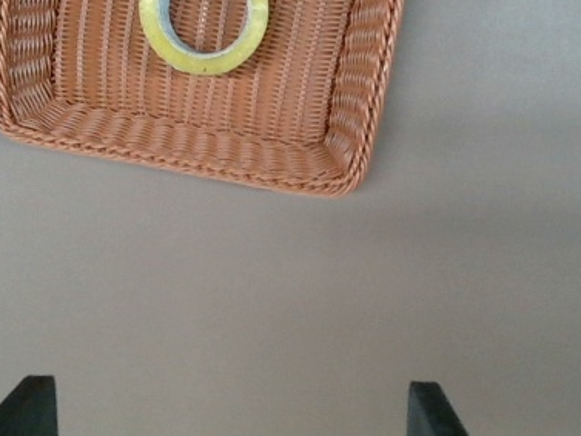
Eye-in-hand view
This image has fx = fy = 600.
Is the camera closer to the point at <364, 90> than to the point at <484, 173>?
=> Yes.
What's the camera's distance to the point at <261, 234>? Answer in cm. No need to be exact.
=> 62 centimeters.
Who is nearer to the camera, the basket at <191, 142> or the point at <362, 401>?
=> The basket at <191, 142>.
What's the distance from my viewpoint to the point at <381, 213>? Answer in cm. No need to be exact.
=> 62 centimeters.
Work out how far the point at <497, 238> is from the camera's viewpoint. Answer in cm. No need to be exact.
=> 63 centimeters.
